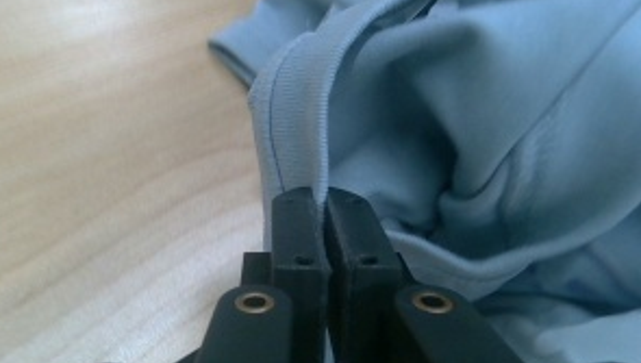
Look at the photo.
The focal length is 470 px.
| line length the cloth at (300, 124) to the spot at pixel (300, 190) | 0.6 inches |
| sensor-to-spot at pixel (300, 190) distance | 4.2 inches |
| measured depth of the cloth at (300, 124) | 4.1 inches |
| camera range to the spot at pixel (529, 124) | 4.0 inches |
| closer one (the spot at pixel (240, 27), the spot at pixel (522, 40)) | The spot at pixel (522, 40) |
